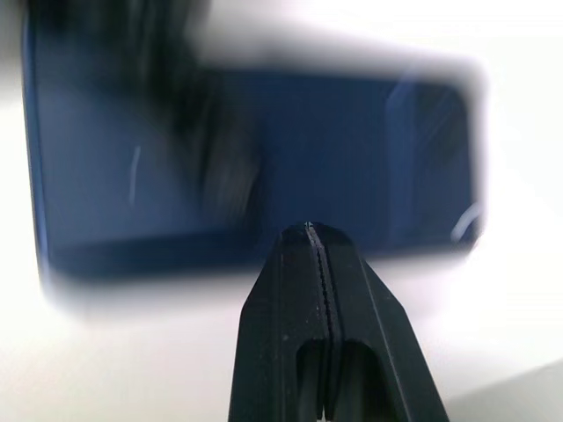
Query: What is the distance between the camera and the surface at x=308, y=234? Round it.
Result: 8 cm
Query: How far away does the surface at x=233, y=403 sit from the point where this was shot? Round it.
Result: 5 cm
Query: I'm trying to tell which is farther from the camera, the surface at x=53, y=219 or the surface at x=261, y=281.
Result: the surface at x=53, y=219
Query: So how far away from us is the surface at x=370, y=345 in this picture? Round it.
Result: 6 cm
